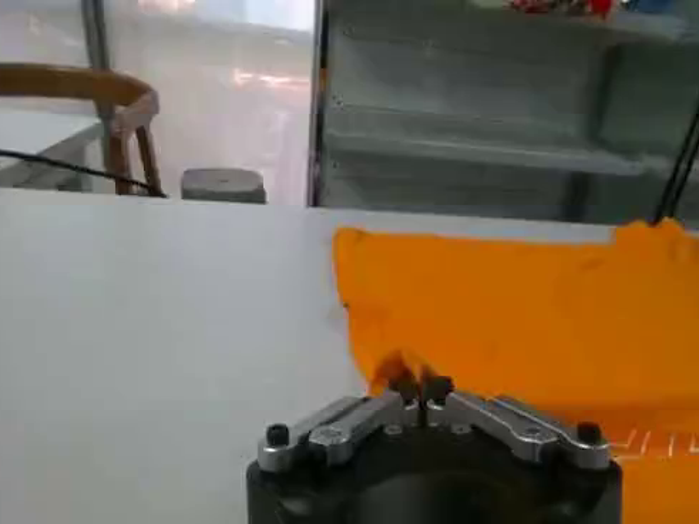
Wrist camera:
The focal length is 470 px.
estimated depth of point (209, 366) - 27.3 cm
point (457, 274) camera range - 40.2 cm
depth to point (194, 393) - 25.2 cm
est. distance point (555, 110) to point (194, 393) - 160.2 cm
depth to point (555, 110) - 152.8 cm
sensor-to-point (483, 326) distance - 32.9 cm
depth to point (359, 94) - 147.3 cm
